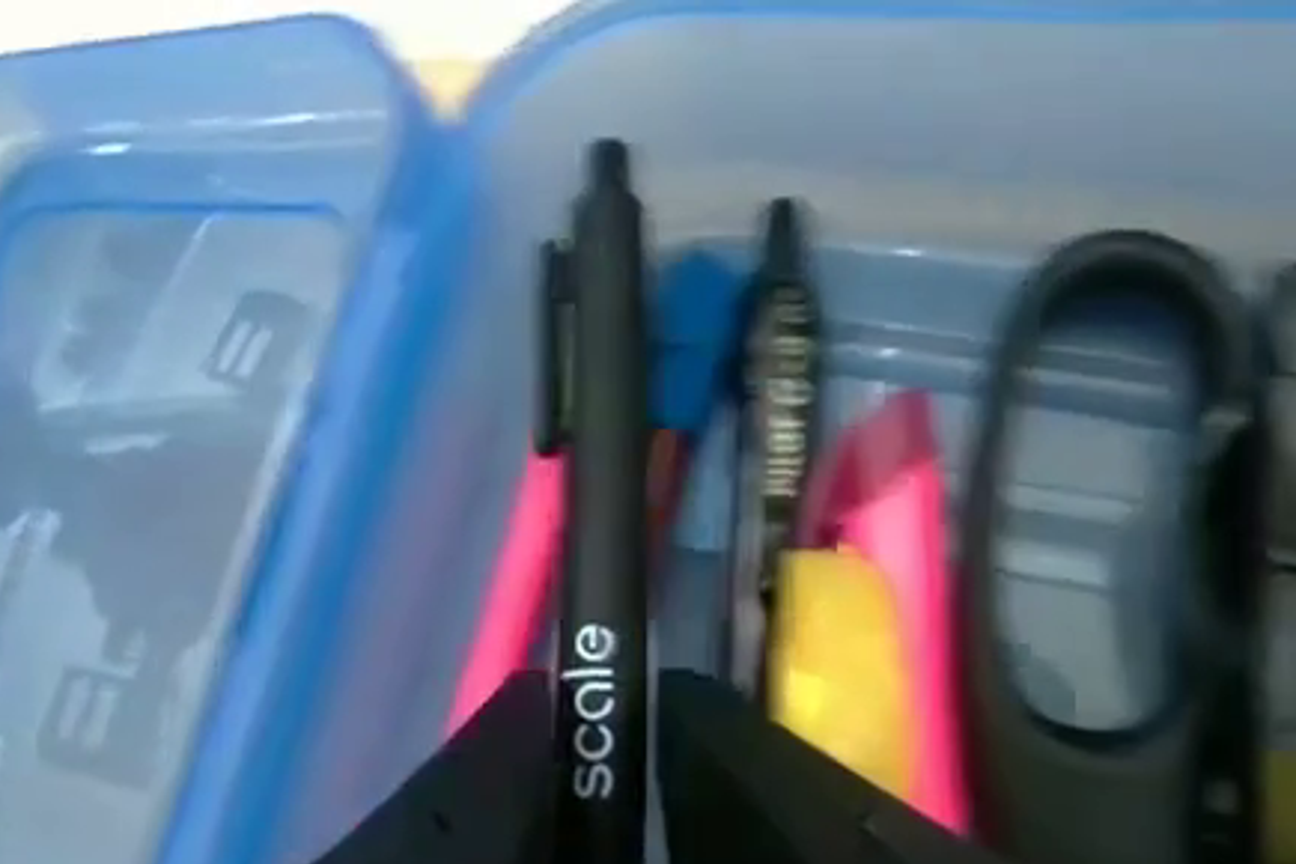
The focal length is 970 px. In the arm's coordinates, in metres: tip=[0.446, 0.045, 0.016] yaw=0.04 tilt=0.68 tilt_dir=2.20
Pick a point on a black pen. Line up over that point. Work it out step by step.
Black pen: at (594, 567)
Going straight down, the gripper lands at: (641, 707)
Offset right in the image: about 0.006 m (measured in the arm's xy plane; from this camera angle, the point appears left of the landing spot)
Offset up in the image: about 0.013 m
Image right, in the arm's axes = (cos(yaw), sin(yaw)) = (cos(0.04), sin(0.04)) = (0.999, 0.040)
Image up, in the arm's axes = (-sin(yaw), cos(yaw)) = (-0.040, 0.999)
Move = offset right * image right + offset up * image up = 0.006 * (0.999, 0.040) + 0.013 * (-0.040, 0.999) = (0.005, 0.013) m
New position = tip + move = (0.446, 0.045) + (0.005, 0.013) = (0.451, 0.058) m
Length of the move = sqrt(0.005^2 + 0.013^2) = 0.014 m
Lined up already (within 0.02 m)? 0.014 < 0.02, so yes
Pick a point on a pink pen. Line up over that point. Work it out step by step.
Pink pen: at (510, 630)
Going straight down, the gripper lands at: (641, 707)
Offset right in the image: about -0.014 m
Offset up in the image: about 0.010 m
Image right, in the arm's axes = (cos(yaw), sin(yaw)) = (cos(0.04), sin(0.04)) = (0.999, 0.040)
Image up, in the arm's axes = (-sin(yaw), cos(yaw)) = (-0.040, 0.999)
Move = offset right * image right + offset up * image up = -0.014 * (0.999, 0.040) + 0.010 * (-0.040, 0.999) = (-0.014, 0.009) m
New position = tip + move = (0.446, 0.045) + (-0.014, 0.009) = (0.432, 0.054) m
Length of the move = sqrt((-0.014)^2 + 0.009^2) = 0.017 m
Lined up already (within 0.02 m)? 0.017 < 0.02, so yes
